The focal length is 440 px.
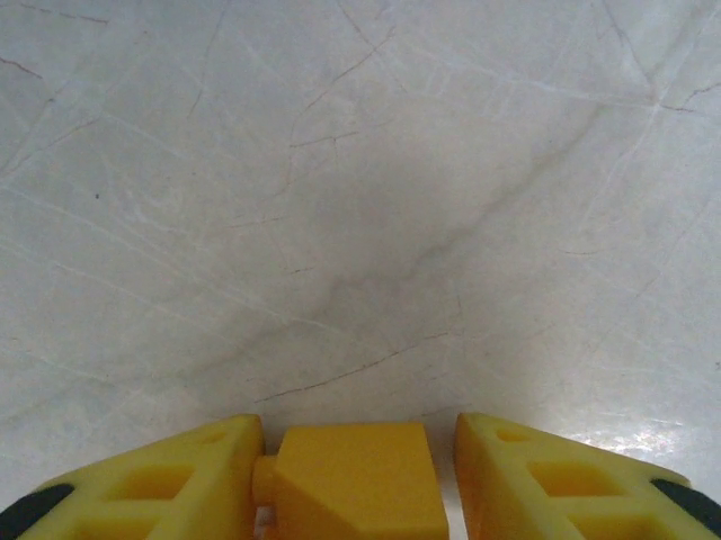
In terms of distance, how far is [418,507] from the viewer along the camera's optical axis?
0.217ft

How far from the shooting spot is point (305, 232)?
88mm

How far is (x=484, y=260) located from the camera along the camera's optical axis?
8.8 cm

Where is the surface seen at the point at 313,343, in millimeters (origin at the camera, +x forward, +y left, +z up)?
(91, 8, -15)

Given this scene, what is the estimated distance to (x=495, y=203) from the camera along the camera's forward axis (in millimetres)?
86

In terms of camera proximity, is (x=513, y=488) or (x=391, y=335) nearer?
(x=513, y=488)

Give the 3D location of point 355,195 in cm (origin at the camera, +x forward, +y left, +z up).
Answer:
(8.7, 0.0, 1.5)

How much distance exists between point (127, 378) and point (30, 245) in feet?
0.111

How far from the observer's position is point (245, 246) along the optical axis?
8.9cm

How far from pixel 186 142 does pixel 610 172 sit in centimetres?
8.3

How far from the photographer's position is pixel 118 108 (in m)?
0.086

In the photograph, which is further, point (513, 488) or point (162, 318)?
point (162, 318)

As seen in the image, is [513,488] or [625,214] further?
[625,214]

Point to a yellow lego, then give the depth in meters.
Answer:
(356, 479), 0.073 meters

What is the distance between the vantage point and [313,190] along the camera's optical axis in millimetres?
87

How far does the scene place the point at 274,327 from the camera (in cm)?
9.1

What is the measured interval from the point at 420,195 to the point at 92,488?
0.072 metres
